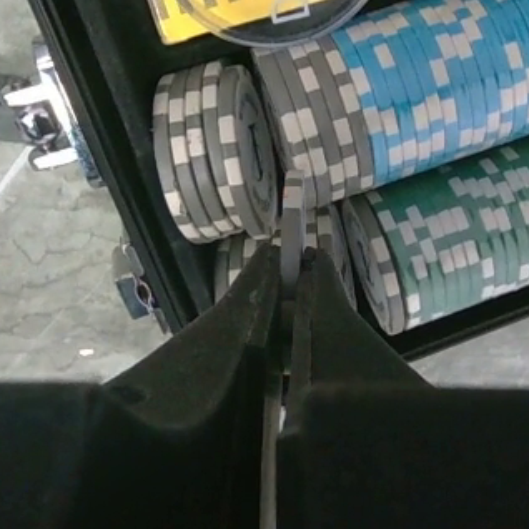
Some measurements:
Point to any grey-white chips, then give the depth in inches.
x=217, y=148, 5.9 inches
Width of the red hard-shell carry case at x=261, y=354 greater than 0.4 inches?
No red hard-shell carry case in view, so I can't say.
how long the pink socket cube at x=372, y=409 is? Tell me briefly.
This image doesn't seem to have a pink socket cube in it.
